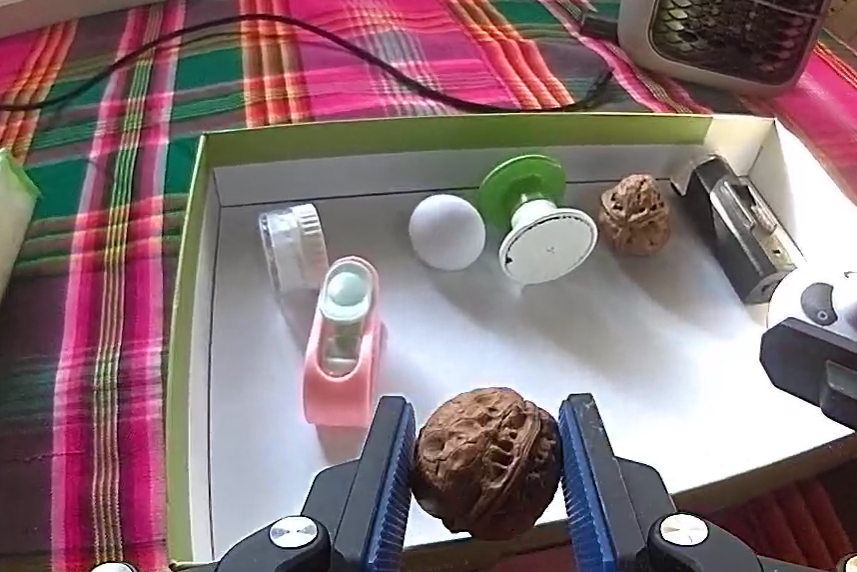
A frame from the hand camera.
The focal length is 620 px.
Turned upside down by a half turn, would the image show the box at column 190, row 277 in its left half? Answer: No.
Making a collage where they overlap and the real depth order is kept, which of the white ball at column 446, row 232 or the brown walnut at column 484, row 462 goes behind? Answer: The white ball.
